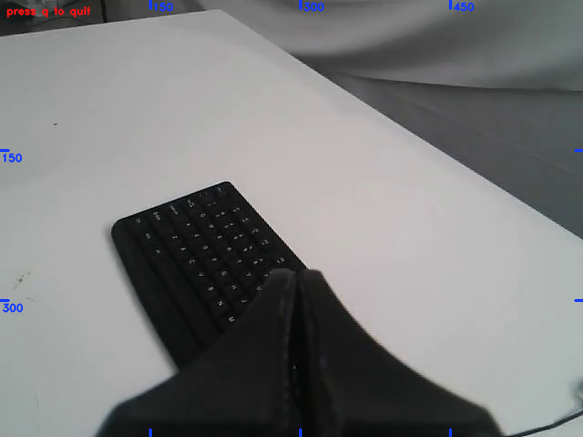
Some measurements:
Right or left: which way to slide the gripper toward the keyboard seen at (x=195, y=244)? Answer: Left
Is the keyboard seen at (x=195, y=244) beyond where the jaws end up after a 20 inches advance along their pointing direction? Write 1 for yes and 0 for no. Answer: 0
